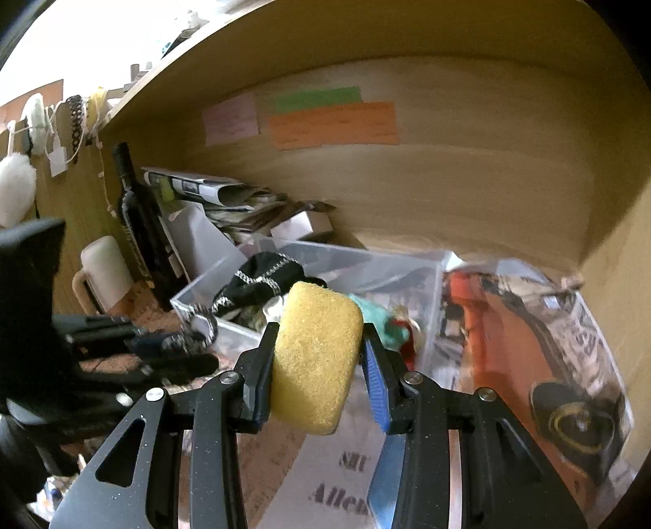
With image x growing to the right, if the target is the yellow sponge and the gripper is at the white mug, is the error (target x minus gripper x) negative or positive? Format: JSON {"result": "positive"}
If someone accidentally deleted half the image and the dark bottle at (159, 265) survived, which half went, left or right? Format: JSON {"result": "right"}
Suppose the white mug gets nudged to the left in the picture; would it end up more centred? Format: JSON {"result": "no"}
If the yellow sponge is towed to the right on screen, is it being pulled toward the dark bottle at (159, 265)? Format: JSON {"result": "no"}
